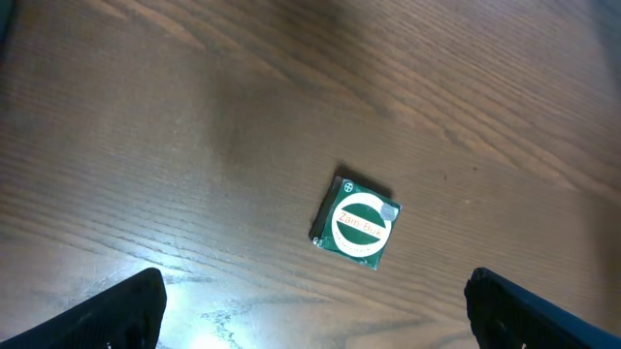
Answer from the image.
The width across the green square packet works out to 6.6 cm.
Measured from the camera, the green square packet is 27.0 cm away.
